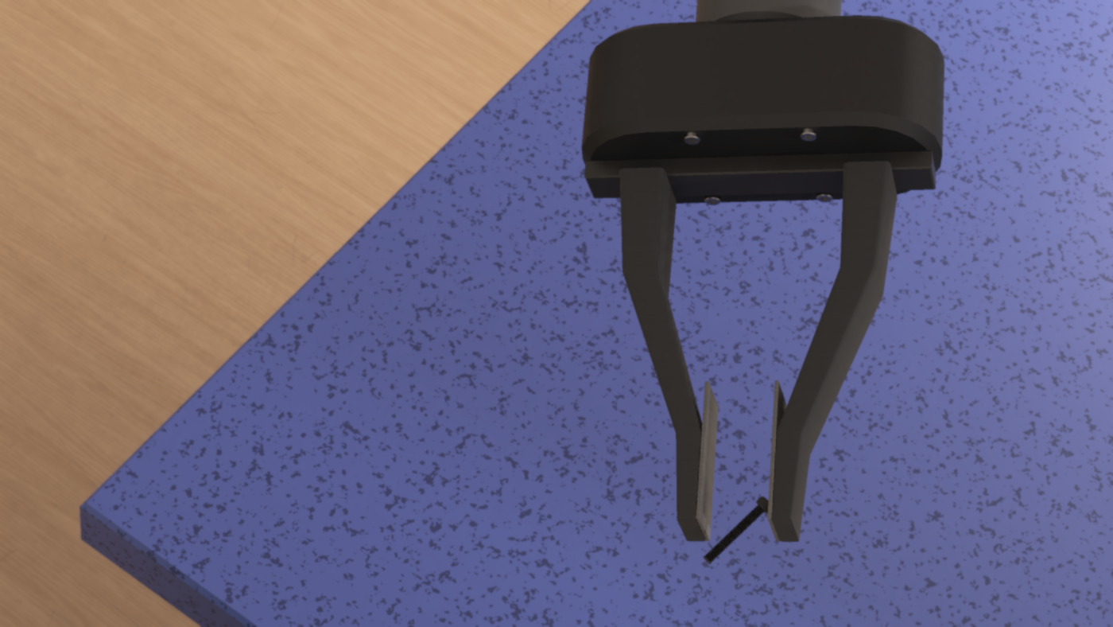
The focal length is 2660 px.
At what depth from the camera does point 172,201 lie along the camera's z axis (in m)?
2.15

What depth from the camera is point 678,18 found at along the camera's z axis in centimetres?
123.4

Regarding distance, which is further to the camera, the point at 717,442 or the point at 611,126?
the point at 717,442

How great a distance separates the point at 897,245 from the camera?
117.4 cm

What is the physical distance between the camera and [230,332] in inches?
82.23

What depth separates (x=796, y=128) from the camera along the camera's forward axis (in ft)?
2.51

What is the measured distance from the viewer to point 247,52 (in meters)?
2.25

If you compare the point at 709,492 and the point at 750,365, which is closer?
the point at 709,492

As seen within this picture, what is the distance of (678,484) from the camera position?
0.74 meters

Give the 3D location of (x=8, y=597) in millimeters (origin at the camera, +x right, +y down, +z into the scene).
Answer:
(-398, 206, 1933)

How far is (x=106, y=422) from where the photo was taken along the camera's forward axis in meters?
2.03

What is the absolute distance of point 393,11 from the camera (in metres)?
2.30

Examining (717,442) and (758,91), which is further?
(717,442)

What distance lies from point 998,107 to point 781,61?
478mm

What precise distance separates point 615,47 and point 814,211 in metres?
0.40

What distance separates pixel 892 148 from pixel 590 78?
0.309 ft

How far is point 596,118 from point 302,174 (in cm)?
142.1

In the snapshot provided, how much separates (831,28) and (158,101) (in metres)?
1.50

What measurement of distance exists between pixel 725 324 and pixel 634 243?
0.37m

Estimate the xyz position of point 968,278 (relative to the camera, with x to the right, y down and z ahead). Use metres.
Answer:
(0.181, -0.016, 1.168)

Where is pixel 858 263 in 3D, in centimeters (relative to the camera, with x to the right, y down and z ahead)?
(8.5, -1.4, 75.4)
